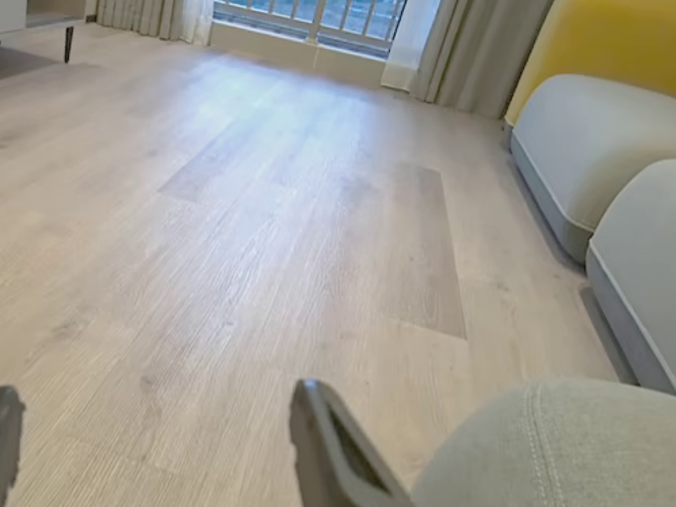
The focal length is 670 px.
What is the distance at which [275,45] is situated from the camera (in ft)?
12.49

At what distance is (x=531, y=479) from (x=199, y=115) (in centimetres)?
209.9

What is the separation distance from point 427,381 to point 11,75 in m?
1.83

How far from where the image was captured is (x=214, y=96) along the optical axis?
8.825ft

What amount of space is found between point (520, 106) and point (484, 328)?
1.85 m

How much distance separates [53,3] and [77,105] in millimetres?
571

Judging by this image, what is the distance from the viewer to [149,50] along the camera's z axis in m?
3.25

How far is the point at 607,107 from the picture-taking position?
2.09m

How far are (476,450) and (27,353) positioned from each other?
64.9cm

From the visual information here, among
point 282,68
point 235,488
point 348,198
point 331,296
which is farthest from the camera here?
point 282,68

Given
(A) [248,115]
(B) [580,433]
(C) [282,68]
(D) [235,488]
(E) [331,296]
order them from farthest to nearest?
(C) [282,68] → (A) [248,115] → (E) [331,296] → (D) [235,488] → (B) [580,433]

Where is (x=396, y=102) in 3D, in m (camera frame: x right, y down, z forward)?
(0.258, -0.720, 3.499)

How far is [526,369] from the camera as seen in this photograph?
1.30 metres

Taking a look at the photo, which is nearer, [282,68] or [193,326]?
[193,326]

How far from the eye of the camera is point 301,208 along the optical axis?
1.76 metres

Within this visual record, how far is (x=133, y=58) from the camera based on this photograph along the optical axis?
116.88 inches

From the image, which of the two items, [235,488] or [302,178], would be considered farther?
[302,178]

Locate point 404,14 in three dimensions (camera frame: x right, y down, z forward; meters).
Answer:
(0.318, -1.229, 3.784)

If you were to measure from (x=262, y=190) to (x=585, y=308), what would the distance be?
785mm

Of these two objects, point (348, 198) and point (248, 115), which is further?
point (248, 115)

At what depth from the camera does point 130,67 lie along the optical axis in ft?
9.20

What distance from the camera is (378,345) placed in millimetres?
1220

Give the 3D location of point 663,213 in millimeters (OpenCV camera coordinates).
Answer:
(581, -69, 1451)
